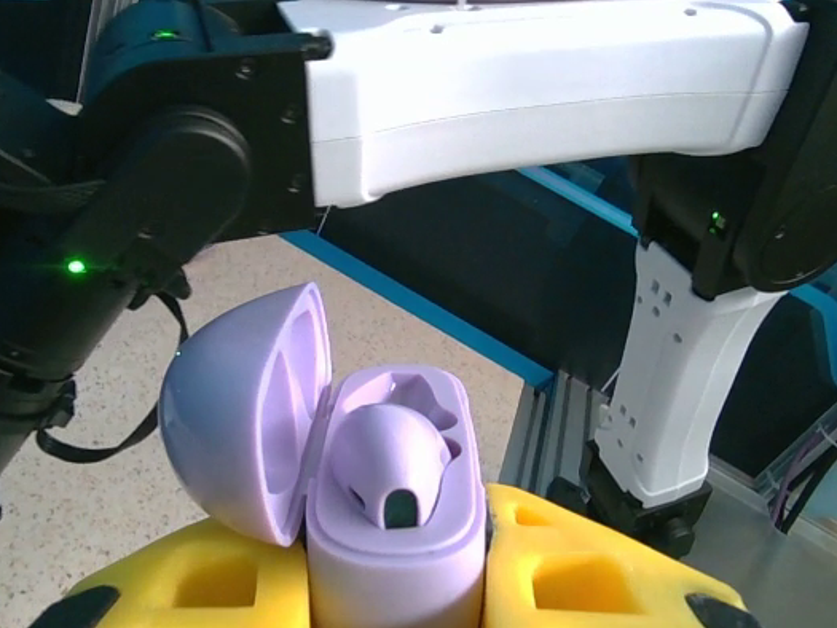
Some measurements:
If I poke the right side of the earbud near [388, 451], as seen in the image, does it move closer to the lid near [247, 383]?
yes
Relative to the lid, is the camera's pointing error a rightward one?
yes
